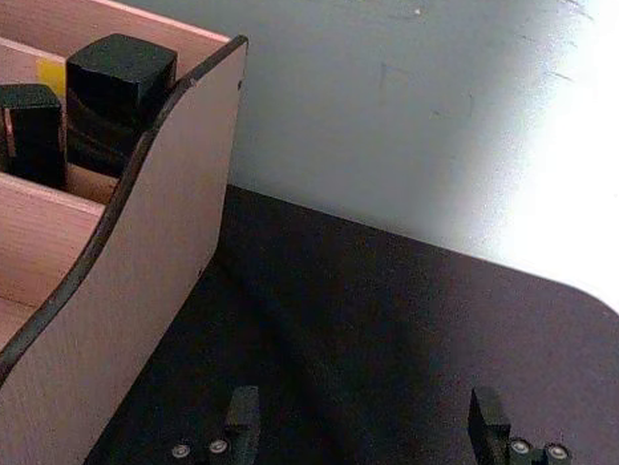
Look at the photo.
camera-to-spot at (32, 231) distance - 19.5 centimetres.
the spot at (372, 158) depth value - 38.3 centimetres.
farther from camera (the spot at (409, 214) vs the spot at (255, 12)) - The spot at (409, 214).
the spot at (389, 331) distance from lens - 31.6 centimetres.
camera range to the spot at (395, 102) - 35.7 centimetres.
the spot at (255, 12) / the spot at (433, 274) distance - 21.3 centimetres.
d(the spot at (409, 214), the spot at (395, 102)) - 9.1 centimetres.
depth to the spot at (433, 274) - 36.9 centimetres.
